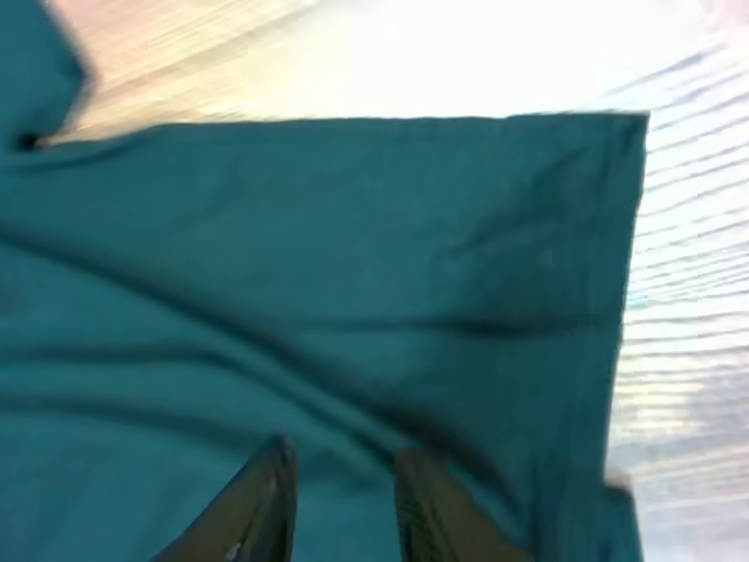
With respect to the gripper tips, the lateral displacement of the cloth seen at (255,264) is six centimetres to the left.
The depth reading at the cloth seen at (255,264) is thirty-two centimetres.
